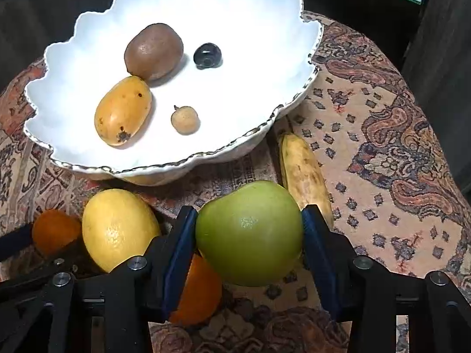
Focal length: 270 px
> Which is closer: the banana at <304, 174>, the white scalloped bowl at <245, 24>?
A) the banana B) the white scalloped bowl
A
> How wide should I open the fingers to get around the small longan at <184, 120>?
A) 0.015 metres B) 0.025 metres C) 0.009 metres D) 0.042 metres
B
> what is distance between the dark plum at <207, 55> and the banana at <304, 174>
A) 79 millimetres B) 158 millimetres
B
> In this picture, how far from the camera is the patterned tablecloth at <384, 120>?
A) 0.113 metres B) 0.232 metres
B
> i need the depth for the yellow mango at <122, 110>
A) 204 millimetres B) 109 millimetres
A
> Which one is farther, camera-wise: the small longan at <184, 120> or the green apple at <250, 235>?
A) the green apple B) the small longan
B
